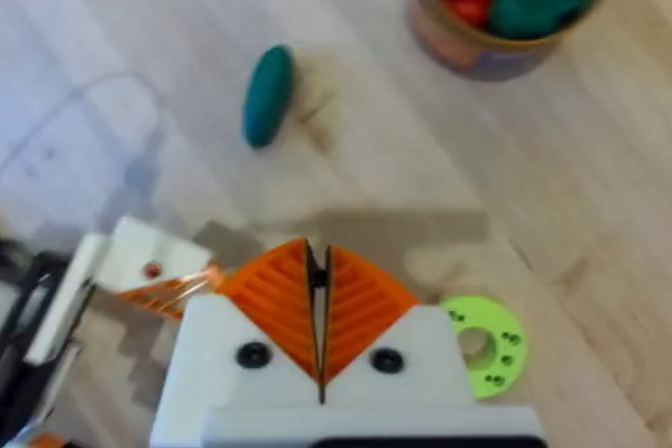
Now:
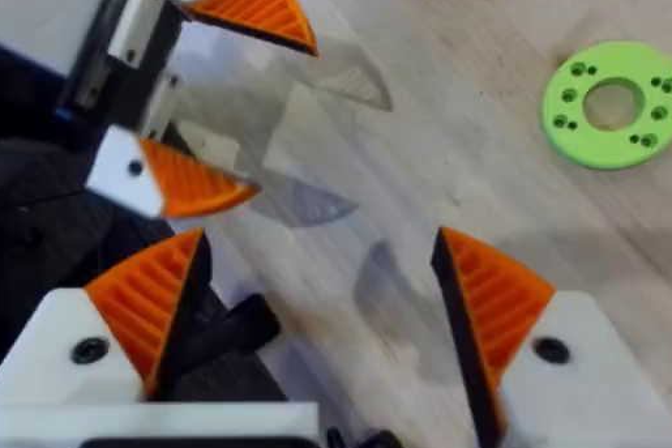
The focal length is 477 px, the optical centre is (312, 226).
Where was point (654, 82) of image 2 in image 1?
[504, 335]
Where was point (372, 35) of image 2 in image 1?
[271, 238]
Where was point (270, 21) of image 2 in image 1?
hidden
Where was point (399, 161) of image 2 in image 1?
hidden
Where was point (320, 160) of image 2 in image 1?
hidden
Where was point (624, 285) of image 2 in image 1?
out of view
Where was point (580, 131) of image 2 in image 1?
hidden
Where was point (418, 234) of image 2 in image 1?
hidden
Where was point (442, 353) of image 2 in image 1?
out of view
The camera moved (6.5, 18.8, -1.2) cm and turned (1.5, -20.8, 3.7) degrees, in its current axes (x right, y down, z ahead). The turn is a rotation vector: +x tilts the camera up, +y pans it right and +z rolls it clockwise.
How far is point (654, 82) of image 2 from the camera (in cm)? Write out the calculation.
In image 1: (504, 335)
Lens distortion: small
With the camera's turn undone = (504, 335) rotated by (-1.5, 20.8, -3.7) degrees = (765, 357)
Disparity in y = 357 - 82 = 275 px
Pixels from centre = 357 - 226 = 131 px
Depth = (focal length * move down - pixels from centre * move ahead) / disparity = (477 * 18.8 - 131 * (-1.2)) / 275 = (8967.6 - (-157.2)) / 275 = 9124.8 / 275 = 33.2 cm
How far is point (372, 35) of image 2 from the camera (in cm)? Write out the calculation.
In image 1: (271, 238)
Lens distortion: small
With the camera's turn undone = (271, 238) rotated by (-1.5, 20.8, -3.7) degrees = (449, 248)
Disparity in y = 248 - 35 = 213 px
Pixels from centre = 248 - 226 = 22 px
Depth = (focal length * move down - pixels from centre * move ahead) / disparity = (477 * 18.8 - 22 * (-1.2)) / 213 = (8967.6 - (-26.4)) / 213 = 8994 / 213 = 42.2 cm
